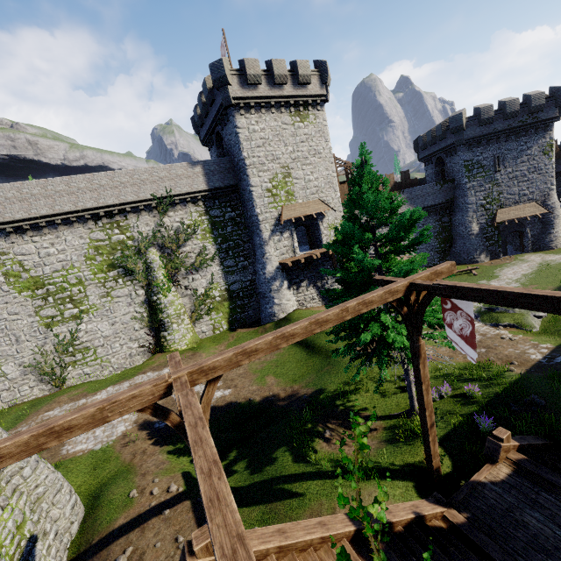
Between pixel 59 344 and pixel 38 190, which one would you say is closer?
pixel 38 190

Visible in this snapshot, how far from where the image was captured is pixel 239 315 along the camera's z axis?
95.2 feet

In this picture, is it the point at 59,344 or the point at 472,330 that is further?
the point at 59,344

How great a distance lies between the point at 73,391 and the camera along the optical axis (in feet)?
69.4

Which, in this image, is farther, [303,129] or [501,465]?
[303,129]

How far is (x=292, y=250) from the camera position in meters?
27.6

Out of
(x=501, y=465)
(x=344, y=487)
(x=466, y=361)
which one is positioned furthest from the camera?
(x=466, y=361)

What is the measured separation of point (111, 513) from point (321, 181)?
27922 millimetres

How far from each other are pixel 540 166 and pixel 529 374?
31.3 m

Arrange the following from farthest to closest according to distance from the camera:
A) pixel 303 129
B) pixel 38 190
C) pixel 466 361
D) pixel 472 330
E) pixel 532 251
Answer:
pixel 532 251
pixel 303 129
pixel 38 190
pixel 466 361
pixel 472 330

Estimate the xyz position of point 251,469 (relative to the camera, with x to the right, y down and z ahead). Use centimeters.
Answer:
(-120, 772, 1146)

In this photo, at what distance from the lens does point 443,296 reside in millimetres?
6637

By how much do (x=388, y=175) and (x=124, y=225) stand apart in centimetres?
2875

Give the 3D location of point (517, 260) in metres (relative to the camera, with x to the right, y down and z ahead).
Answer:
(26.73, -2.22, 31.62)

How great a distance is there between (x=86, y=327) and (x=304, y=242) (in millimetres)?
24118

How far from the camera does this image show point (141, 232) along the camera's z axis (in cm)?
2411

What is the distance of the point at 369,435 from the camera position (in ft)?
38.6

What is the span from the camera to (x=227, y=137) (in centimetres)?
2627

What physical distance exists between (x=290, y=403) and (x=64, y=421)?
12454mm

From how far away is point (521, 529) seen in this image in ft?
20.4

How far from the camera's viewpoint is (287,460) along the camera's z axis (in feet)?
36.1

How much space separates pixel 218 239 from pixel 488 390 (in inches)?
911

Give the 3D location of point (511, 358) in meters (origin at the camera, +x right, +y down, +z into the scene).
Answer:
(12.27, 4.12, 14.91)
